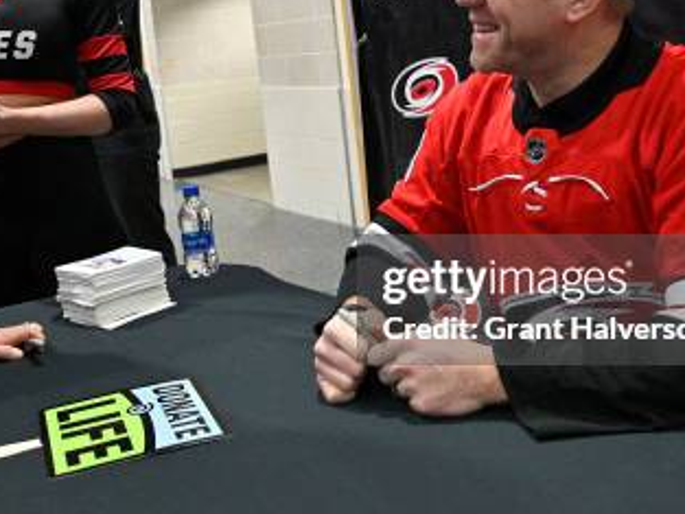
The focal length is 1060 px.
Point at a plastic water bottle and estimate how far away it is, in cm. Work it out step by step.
Pixel: (198, 235)
Edges: (191, 187), (204, 276)
Apparent size = √((204 − 191)² + (276 − 187)²) = 90 px
Actual size ≈ 16.3 cm
Distance = focal length × actual size / apparent size = 1060 × 16.3 / 90 = 192.0 cm
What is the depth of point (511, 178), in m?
1.493
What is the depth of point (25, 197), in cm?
194.9
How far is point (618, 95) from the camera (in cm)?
142.0
